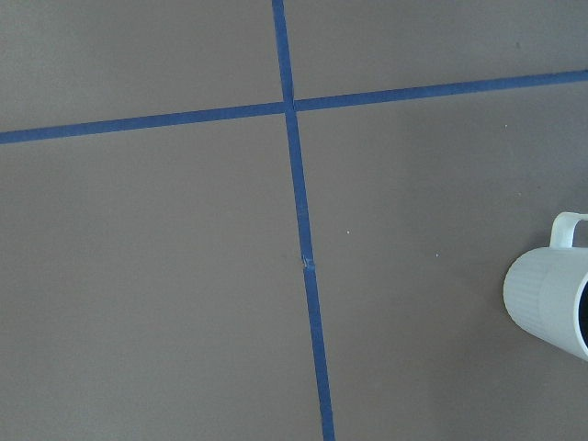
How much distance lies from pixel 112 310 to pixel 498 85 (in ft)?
1.248

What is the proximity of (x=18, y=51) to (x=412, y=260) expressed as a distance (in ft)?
1.237

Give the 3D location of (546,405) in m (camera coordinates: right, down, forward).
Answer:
(0.216, 0.157, 0.365)

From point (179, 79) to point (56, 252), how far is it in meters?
0.178

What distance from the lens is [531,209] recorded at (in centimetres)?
36.8

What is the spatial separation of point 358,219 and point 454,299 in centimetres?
10.7

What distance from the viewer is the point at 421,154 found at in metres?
0.367

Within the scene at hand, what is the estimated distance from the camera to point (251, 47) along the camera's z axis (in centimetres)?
36.4

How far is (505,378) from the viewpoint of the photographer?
0.365 metres

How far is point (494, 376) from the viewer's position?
36.5 cm

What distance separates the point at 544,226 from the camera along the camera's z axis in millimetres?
368

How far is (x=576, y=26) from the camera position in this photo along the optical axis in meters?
0.372

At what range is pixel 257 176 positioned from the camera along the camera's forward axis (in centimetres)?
36.3

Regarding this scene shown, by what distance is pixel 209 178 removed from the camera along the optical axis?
361 mm

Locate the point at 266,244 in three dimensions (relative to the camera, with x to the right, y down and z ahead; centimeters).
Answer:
(-2.3, 1.8, 36.2)

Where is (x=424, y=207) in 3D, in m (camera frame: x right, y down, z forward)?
(0.111, -0.014, 0.366)

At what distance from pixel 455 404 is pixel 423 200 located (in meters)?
0.176

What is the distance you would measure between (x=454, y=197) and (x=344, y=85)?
0.135 metres
